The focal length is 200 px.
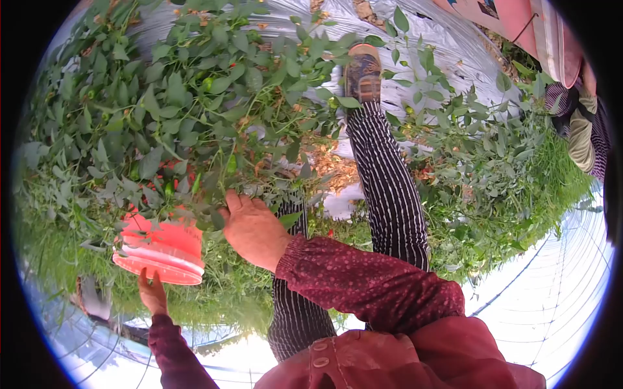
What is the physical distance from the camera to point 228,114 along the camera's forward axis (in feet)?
0.749

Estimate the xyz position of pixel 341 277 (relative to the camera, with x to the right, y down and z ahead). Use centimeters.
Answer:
(3.0, 9.0, 20.7)

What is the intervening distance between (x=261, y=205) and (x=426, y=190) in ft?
1.840

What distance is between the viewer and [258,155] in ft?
1.311

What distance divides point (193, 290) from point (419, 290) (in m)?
1.549

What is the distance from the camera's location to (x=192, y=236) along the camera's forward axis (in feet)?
1.575

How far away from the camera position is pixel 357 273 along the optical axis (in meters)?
0.210

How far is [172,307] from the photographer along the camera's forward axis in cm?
149.6

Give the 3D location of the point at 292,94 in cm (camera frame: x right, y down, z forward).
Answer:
(-3.4, -15.7, 27.9)

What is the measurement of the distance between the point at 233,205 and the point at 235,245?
60 mm

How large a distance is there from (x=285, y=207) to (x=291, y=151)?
7.13 inches

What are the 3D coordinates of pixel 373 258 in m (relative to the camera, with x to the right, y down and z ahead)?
(0.073, 0.078, 0.232)

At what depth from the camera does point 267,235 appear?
263 millimetres

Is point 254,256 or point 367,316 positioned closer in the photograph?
point 367,316

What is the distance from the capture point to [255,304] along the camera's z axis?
150.0 centimetres

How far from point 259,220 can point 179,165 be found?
0.502 ft

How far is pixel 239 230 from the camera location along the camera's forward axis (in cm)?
25.8

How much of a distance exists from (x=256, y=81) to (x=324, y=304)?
31.0cm

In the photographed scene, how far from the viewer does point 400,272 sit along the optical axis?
0.687 feet
